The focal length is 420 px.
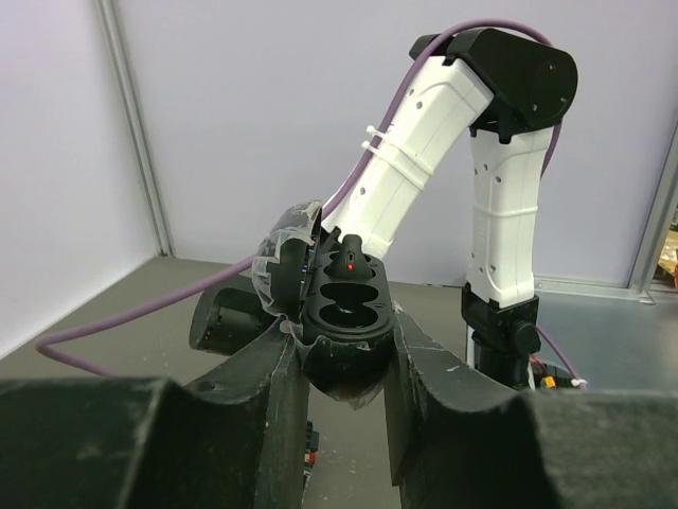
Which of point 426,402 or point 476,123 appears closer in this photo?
point 426,402

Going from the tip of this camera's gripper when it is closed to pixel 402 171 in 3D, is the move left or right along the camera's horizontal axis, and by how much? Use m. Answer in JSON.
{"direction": "right", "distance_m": 0.048}

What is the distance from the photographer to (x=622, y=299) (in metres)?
0.73

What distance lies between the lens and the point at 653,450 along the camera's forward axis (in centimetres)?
3.0

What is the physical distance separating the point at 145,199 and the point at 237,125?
307 millimetres

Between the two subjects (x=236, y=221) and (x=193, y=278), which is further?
(x=236, y=221)

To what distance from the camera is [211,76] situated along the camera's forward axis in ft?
2.67

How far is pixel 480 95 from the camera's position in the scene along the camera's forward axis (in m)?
0.34

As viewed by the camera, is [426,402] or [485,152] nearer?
[426,402]

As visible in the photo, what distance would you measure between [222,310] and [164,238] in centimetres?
75.4

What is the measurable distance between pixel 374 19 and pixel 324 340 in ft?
2.39

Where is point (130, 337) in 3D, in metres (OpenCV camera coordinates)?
(-0.358, 0.138, 0.689)

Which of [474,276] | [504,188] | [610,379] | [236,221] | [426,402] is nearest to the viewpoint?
[426,402]

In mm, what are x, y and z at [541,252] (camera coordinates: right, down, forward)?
(379, -4, 790)

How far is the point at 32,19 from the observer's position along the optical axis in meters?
0.68

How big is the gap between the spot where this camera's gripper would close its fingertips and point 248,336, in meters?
0.23

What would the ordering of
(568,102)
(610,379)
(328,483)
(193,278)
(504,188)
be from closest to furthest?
(568,102) < (504,188) < (328,483) < (610,379) < (193,278)

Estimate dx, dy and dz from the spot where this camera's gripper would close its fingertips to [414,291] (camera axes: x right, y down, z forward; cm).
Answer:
(13.3, 4.9, 63.9)

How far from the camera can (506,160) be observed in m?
0.39

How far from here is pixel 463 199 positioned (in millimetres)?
788

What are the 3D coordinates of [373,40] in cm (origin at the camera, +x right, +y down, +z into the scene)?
(5.0, -36.8, 70.8)

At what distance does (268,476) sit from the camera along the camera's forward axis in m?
0.07

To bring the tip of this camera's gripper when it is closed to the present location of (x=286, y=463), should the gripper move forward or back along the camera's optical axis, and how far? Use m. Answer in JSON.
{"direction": "back", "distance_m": 0.067}

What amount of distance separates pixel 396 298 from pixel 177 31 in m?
0.66

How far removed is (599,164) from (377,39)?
0.43 meters

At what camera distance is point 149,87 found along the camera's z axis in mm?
860

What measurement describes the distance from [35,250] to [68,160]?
0.18 metres
